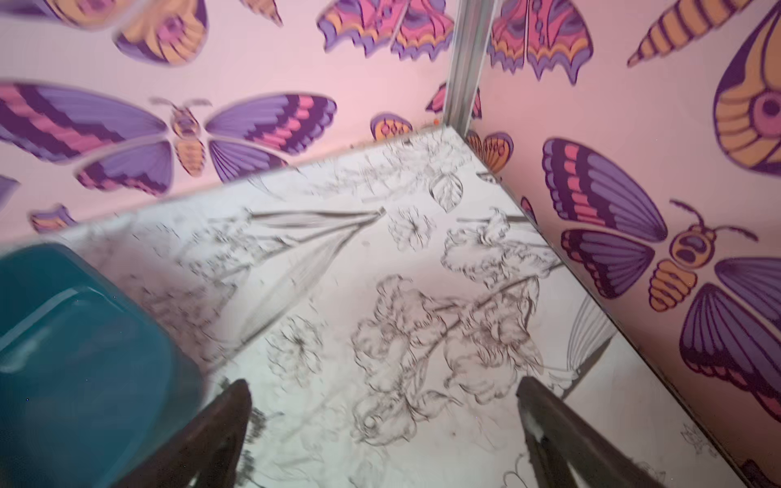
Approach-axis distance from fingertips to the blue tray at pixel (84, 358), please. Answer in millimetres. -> Still 122 millimetres.
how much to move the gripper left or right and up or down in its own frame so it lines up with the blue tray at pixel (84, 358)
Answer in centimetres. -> Shift 28.9 centimetres left and 12.4 centimetres down.
